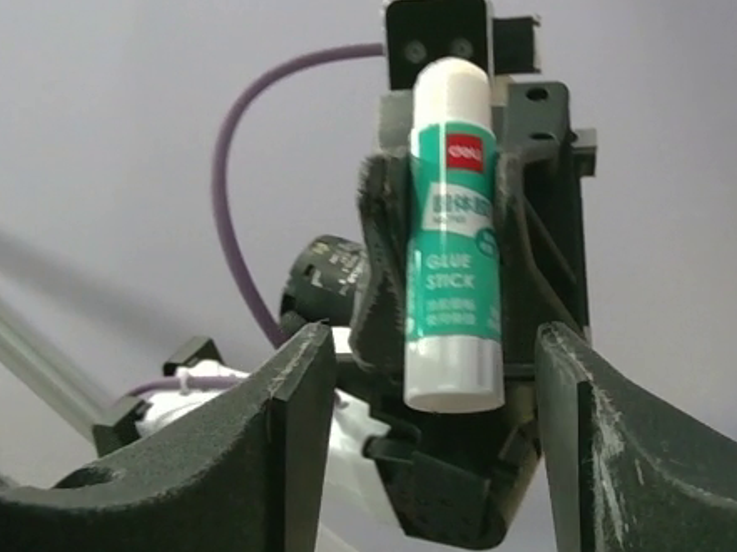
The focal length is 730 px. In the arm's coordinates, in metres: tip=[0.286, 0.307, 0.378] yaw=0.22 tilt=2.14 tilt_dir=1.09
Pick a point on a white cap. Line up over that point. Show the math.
White cap: pixel (452, 84)
Going straight down, the gripper lands at: (433, 389)
Gap right in the image: about 0.051 m
Gap up in the image: about 0.012 m
Image right, in the arm's axes = (cos(yaw), sin(yaw)) = (cos(0.22), sin(0.22)) = (0.976, 0.218)
Image up, in the arm's axes = (-sin(yaw), cos(yaw)) = (-0.218, 0.976)
Move = gap right * image right + gap up * image up = 0.051 * (0.976, 0.218) + 0.012 * (-0.218, 0.976) = (0.047, 0.023) m
Target = tip + move = (0.286, 0.307) + (0.047, 0.023) = (0.333, 0.330) m
Distance to move = sqrt(0.047^2 + 0.023^2) = 0.052 m
Lined up to begin with (within 0.02 m)? 0.052 >= 0.02, so no
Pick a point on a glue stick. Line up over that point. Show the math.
Glue stick: pixel (452, 266)
Going straight down, the gripper lands at: (433, 389)
Gap right in the image: about 0.021 m
Gap up in the image: about -0.007 m, after correcting for the viewing angle (in raw pixels, the point is above the landing spot)
Image right, in the arm's axes = (cos(yaw), sin(yaw)) = (cos(0.22), sin(0.22)) = (0.976, 0.218)
Image up, in the arm's axes = (-sin(yaw), cos(yaw)) = (-0.218, 0.976)
Move = gap right * image right + gap up * image up = 0.021 * (0.976, 0.218) + (-0.007) * (-0.218, 0.976) = (0.022, -0.002) m
Target = tip + move = (0.286, 0.307) + (0.022, -0.002) = (0.308, 0.305) m
Distance to move = sqrt(0.022^2 + (-0.002)^2) = 0.022 m
Lined up to begin with (within 0.02 m)? 0.022 >= 0.02, so no
